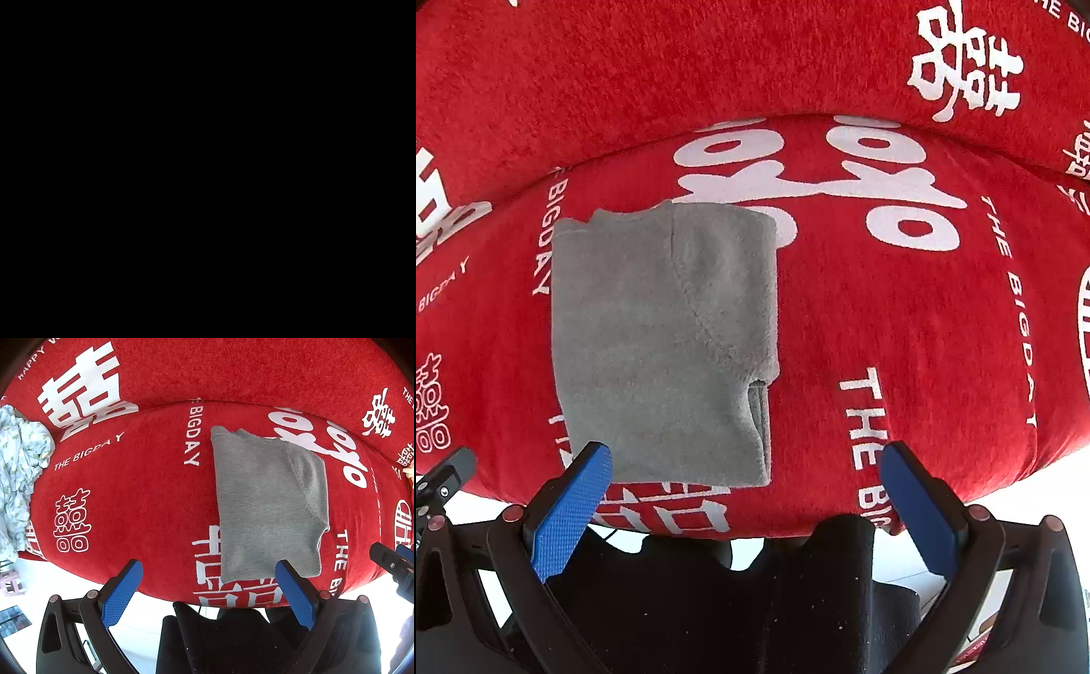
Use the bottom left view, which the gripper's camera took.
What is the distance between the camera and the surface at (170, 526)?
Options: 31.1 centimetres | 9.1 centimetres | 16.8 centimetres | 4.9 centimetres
31.1 centimetres
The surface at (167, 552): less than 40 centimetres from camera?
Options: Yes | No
Yes
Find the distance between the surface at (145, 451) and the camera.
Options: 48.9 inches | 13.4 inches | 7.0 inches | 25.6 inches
13.4 inches
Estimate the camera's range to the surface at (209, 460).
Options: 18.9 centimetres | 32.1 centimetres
32.1 centimetres
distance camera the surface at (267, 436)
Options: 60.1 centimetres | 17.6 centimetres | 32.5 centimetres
32.5 centimetres
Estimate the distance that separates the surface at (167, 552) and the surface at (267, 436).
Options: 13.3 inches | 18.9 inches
13.3 inches
